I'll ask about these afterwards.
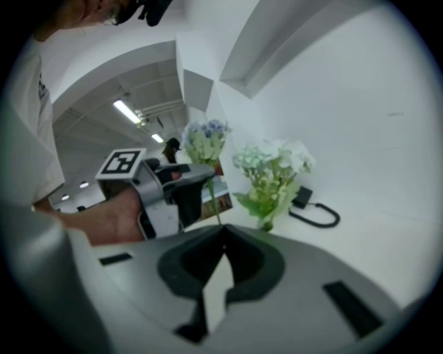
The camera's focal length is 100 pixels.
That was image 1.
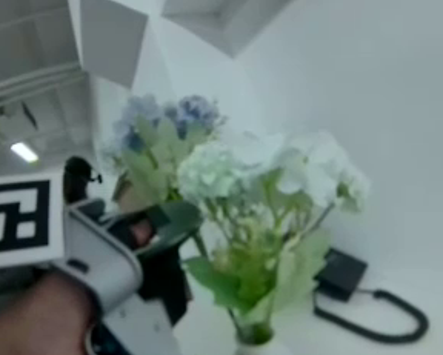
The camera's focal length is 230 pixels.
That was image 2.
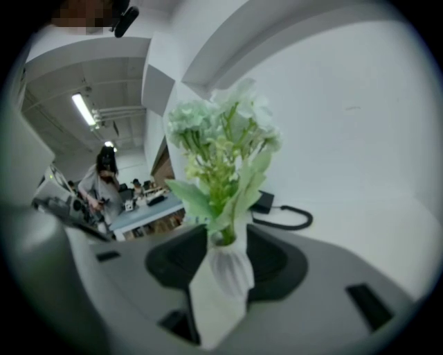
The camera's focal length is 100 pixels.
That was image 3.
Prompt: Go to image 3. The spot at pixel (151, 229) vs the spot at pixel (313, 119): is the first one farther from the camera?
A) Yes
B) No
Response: A)

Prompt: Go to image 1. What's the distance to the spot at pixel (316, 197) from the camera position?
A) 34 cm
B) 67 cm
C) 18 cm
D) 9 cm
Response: A)

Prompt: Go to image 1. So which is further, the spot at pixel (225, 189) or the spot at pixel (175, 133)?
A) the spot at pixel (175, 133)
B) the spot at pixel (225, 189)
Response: A)

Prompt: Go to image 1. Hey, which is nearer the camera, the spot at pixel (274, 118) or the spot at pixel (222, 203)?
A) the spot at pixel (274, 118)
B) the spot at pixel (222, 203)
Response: A)

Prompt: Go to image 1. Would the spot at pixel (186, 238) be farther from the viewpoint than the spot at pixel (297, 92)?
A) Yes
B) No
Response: B)

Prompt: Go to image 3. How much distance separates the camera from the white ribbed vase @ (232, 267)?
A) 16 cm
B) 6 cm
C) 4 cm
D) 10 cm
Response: D)

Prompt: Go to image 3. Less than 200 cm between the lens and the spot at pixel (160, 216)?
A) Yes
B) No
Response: A)

